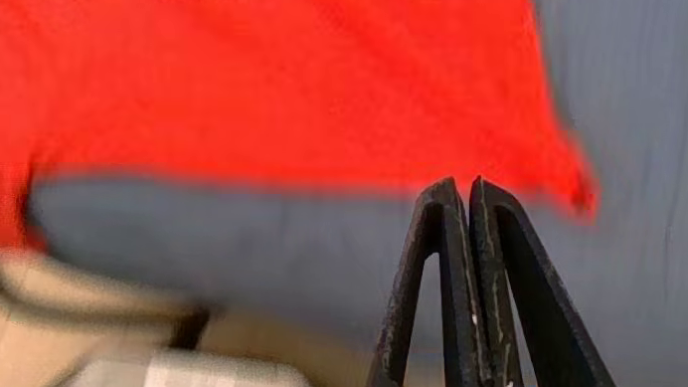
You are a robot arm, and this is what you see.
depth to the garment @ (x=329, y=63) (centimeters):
40.2
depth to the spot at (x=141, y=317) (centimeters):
107.6
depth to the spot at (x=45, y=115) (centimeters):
44.7
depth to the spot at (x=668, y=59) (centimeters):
36.1
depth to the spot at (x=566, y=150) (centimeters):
35.6
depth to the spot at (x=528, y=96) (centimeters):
36.9
